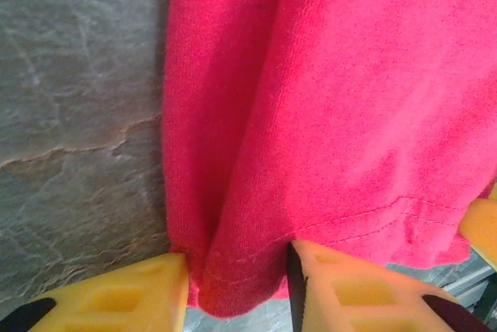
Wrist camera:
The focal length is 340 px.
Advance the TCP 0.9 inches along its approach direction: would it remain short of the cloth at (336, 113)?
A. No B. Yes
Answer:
A
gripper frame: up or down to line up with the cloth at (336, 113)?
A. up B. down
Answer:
A
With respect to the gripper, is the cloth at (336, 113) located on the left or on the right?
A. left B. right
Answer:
B
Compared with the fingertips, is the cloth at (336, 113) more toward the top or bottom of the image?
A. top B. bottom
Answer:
A
